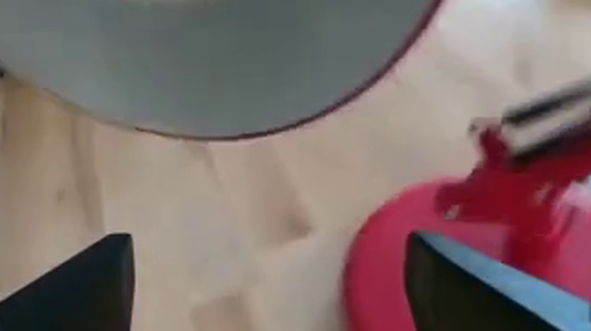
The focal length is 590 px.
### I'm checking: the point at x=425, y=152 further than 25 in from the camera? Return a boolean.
False

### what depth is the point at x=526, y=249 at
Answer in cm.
Approx. 28.5 cm

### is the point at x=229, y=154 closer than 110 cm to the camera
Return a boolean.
True

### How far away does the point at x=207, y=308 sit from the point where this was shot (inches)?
Approx. 13.5 in

